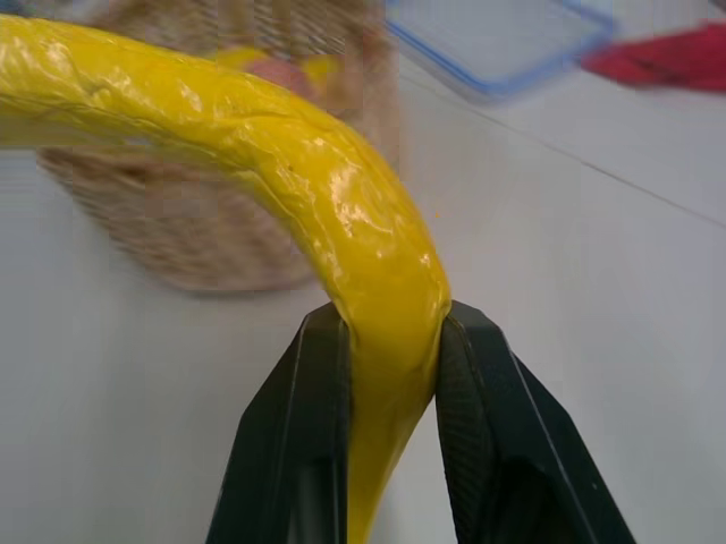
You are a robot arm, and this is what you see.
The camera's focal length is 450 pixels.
**Question:** From where this photo was taken, how far away is the blurred wicker basket located at (205, 214)? Reply in plain English.
**Answer:** Depth: 20.4 cm.

**Question:** From where this photo was taken, how far away is the banana located at (284, 193)? Reply in plain English.
**Answer:** Depth: 8.2 cm.

**Question:** From where this photo was taken, how far away is point (408, 282)? Reply in plain English.
**Answer:** Depth: 8.0 cm.

**Question:** From where this photo was taken, how far away is point (418, 416)? Reply in plain English.
**Answer:** Depth: 8.8 cm.

**Question:** From where this photo was taken, how far away is point (298, 146)? Reply in plain English.
**Answer:** Depth: 8.2 cm.

**Question:** From where this photo was taken, how far away is point (204, 18)? Reply in plain English.
**Answer:** Depth: 31.6 cm.

